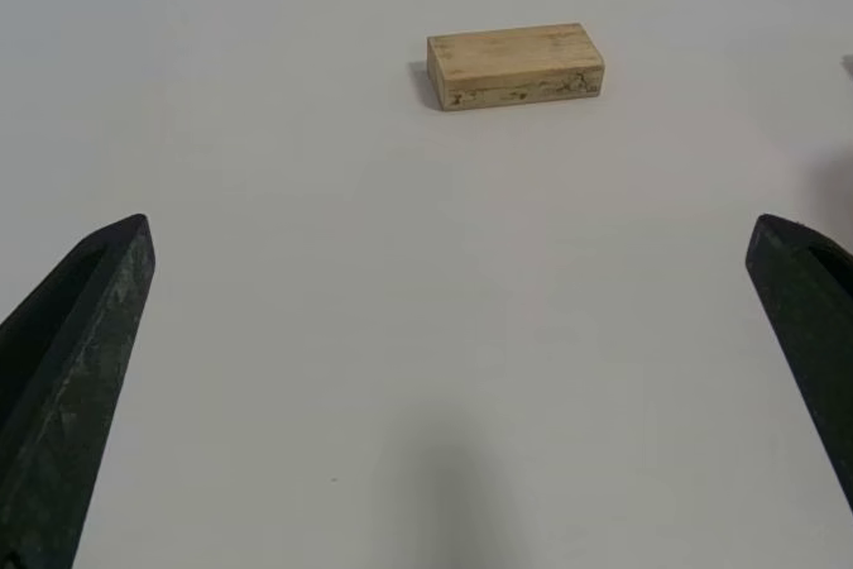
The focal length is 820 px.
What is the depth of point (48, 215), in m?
0.259
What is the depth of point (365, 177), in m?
0.271
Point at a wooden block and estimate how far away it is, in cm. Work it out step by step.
Location: (527, 63)
Edge pixels: (430, 74), (601, 57)
Size in pixels = √((601 − 430)² + (74 − 57)²) = 172 px
Real size ≈ 6.2 cm
Distance = focal length × real size ÷ size in pixels = 820 × 6.2 ÷ 172 = 29.6 cm
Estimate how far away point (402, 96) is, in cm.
30.3
